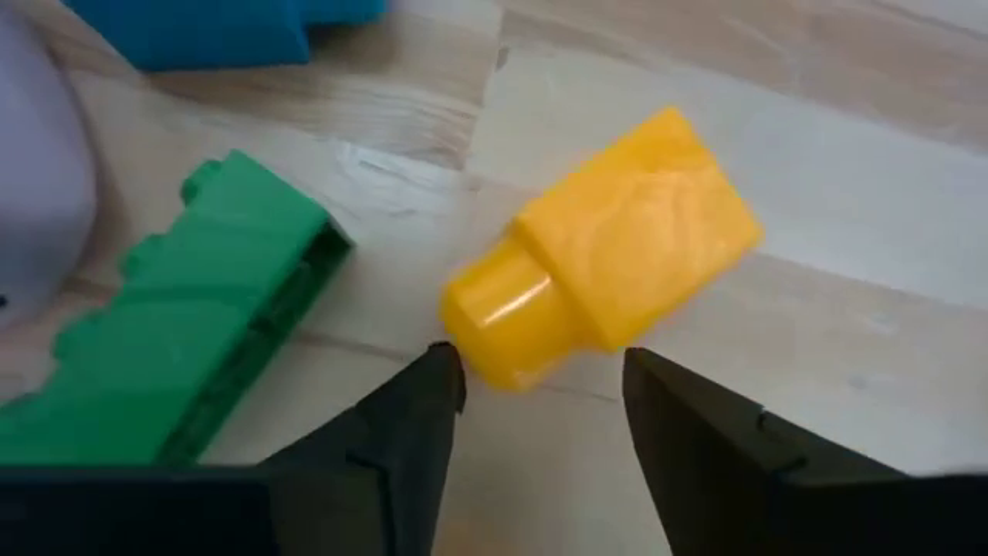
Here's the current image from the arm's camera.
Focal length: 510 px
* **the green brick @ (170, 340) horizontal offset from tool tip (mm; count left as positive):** 62
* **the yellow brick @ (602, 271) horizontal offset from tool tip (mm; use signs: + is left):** -9
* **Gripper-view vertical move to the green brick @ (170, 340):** up
